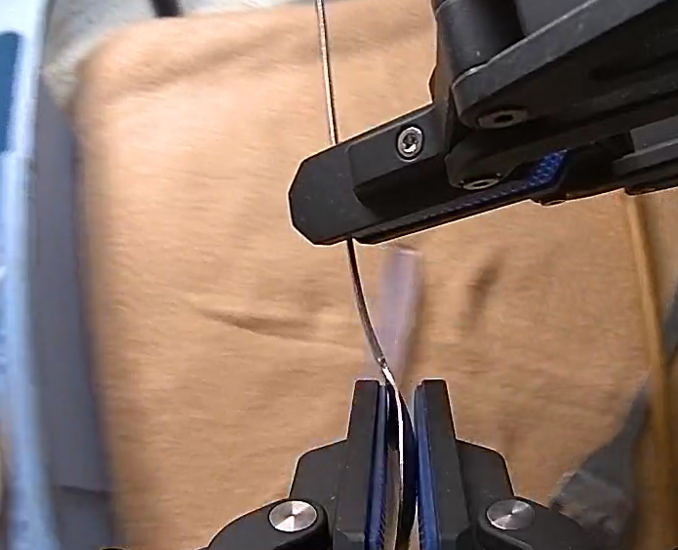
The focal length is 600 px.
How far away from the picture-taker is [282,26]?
26.6cm

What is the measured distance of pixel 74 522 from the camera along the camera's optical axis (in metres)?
0.163

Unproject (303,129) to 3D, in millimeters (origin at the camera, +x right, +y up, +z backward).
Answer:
(-15, 60, -244)

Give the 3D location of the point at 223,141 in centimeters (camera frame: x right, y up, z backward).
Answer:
(-4.8, 5.5, -24.3)

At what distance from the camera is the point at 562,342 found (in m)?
0.200

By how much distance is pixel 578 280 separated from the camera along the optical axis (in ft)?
0.686

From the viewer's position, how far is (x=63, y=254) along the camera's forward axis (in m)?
0.220

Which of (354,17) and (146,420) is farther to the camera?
(354,17)

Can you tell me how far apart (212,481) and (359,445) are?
0.104 m

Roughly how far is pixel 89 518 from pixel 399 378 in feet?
0.376

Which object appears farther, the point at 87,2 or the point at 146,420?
the point at 87,2

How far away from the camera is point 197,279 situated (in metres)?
0.218

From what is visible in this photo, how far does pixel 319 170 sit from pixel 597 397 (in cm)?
12.7

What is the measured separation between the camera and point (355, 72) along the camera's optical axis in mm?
256

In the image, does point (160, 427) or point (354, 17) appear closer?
point (160, 427)

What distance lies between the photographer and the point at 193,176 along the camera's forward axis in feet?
0.775

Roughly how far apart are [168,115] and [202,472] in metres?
0.150

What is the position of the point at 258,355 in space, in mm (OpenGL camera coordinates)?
(-28, -28, -205)

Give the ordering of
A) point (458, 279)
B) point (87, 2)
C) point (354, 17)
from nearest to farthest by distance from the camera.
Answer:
point (458, 279)
point (354, 17)
point (87, 2)

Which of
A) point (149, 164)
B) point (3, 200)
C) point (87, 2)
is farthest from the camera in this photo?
point (87, 2)

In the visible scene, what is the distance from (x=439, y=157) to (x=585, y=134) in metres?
0.030

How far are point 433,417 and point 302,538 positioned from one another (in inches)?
1.47

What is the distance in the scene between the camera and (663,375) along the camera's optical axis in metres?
0.191
